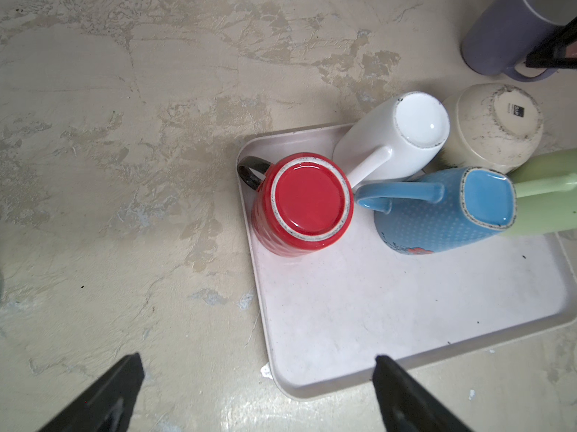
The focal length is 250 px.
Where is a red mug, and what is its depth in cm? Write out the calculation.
Position in the image: (303, 205)
Edge pixels: (286, 157), (315, 251)
Apparent span = √((315 − 286)² + (251 − 157)²) = 98 px
Actual span ≈ 7.6 cm
Depth = focal length × actual span / apparent span = 250 × 7.6 / 98 = 19.4 cm
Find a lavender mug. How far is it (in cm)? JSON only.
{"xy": [498, 38], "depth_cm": 30.9}
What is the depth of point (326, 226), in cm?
19.9
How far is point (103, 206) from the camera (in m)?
0.275
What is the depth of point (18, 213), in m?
0.267
